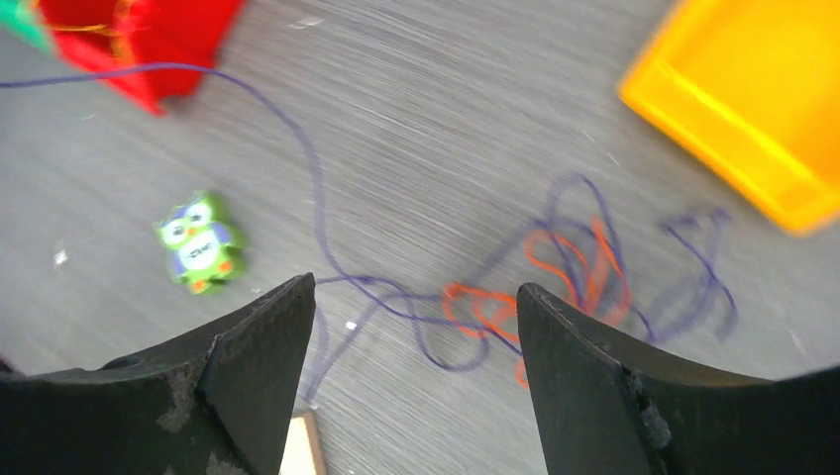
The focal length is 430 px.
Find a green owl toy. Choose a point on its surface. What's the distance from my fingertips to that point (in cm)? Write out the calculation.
Where the fingertips would meet: at (413, 287), depth: about 14.9 cm
Green owl toy: at (202, 241), depth: about 31.5 cm
Ahead = object depth - fingertip depth = 31.5 - 14.9 = 16.6 cm
Right of the fingertips: about -16.0 cm
Down from the fingertips: about -1.5 cm
Straight-line distance = sqrt(ahead^2 + right^2 + down^2) = sqrt(16.6^2 + (-16.0)^2 + (-1.5)^2) = 23.1 cm
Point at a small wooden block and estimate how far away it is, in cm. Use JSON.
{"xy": [301, 454], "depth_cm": 28.1}
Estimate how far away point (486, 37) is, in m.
0.30
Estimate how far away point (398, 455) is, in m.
0.28
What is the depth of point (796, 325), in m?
0.24
